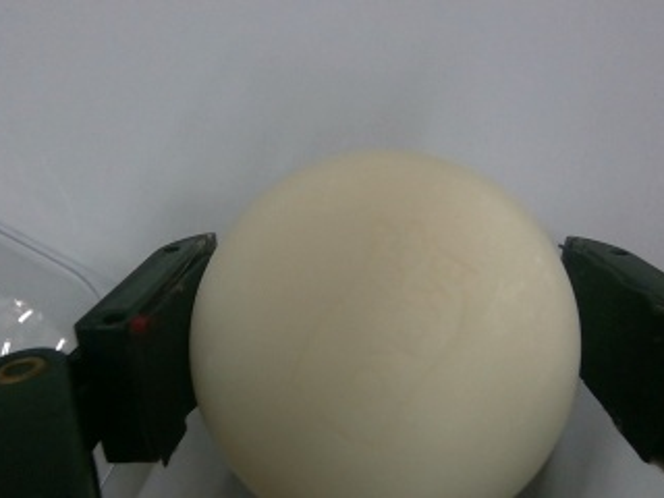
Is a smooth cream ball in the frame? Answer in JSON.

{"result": true}

